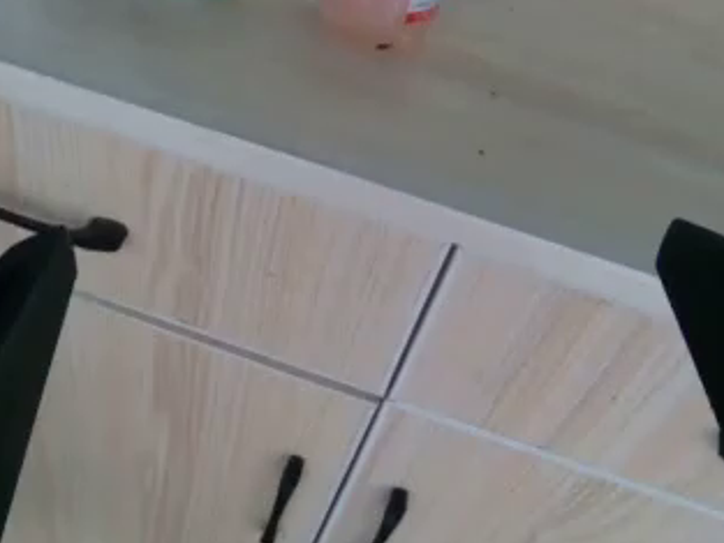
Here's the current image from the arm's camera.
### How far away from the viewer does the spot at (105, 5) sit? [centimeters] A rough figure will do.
39cm

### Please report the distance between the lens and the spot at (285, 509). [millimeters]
604mm

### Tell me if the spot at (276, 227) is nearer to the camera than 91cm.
yes

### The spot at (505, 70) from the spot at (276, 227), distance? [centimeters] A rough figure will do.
17cm

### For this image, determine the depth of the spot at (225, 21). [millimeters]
404mm

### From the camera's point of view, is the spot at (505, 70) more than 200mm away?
yes

